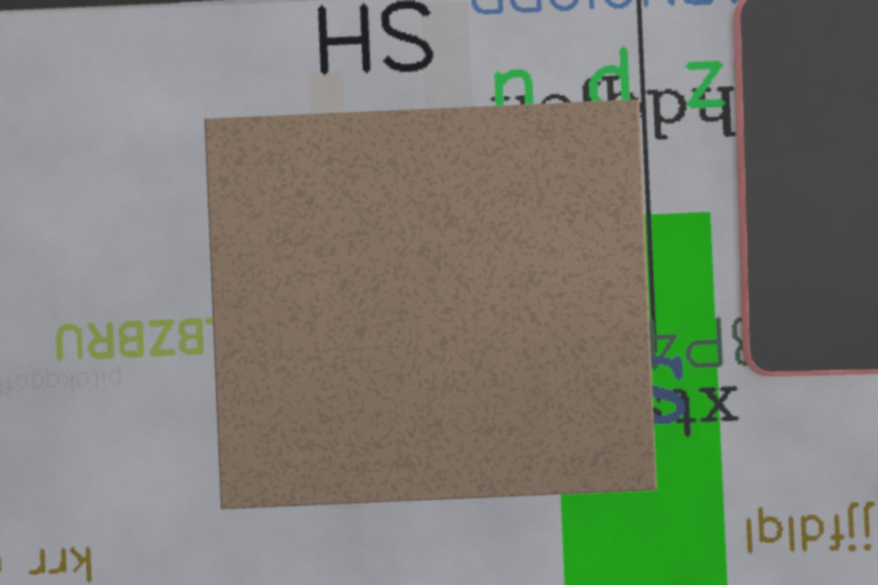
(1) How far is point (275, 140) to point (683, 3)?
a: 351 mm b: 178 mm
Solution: b
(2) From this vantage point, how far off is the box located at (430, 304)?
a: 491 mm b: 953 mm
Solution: b
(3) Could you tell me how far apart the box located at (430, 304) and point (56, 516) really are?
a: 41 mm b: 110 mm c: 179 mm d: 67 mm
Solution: c
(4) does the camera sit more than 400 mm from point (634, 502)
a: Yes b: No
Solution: a
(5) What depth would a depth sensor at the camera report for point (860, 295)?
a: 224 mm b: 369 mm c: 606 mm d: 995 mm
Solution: d
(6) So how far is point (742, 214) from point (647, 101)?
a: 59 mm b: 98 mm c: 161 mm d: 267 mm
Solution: a
